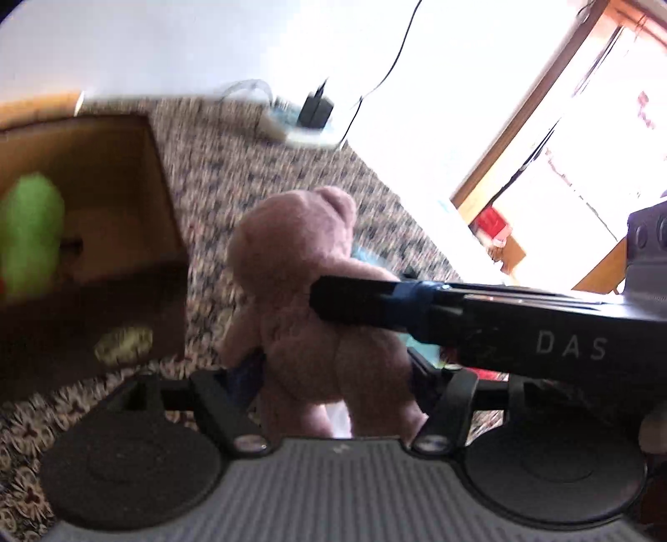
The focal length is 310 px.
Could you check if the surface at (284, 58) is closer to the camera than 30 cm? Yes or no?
No.
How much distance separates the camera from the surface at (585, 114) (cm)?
Around 157.2 cm.
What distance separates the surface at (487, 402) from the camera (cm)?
Around 8.4 cm.
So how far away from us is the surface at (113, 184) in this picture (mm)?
Around 256 mm.
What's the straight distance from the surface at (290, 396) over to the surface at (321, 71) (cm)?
Around 75.2 cm.
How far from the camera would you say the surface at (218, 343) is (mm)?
Around 246 mm.
